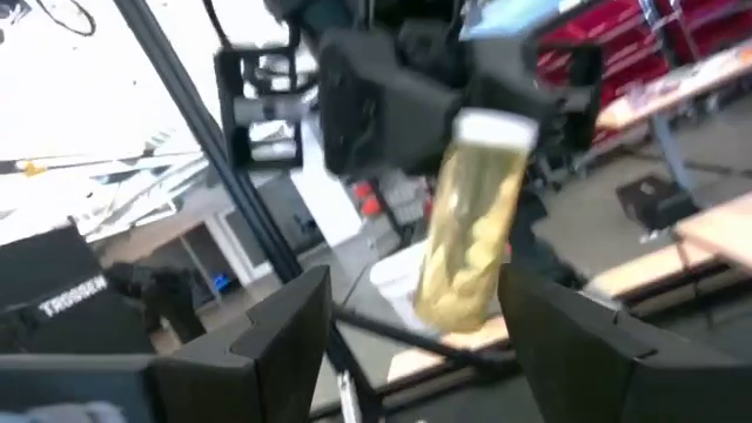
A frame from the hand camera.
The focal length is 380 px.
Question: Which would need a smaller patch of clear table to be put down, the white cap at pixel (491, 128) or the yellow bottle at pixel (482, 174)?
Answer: the white cap

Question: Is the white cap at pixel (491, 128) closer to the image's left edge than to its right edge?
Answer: no

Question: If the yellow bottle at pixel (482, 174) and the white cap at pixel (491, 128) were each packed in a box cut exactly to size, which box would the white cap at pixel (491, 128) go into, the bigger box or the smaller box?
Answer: the smaller box

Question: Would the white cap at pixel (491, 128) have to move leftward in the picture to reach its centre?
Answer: yes

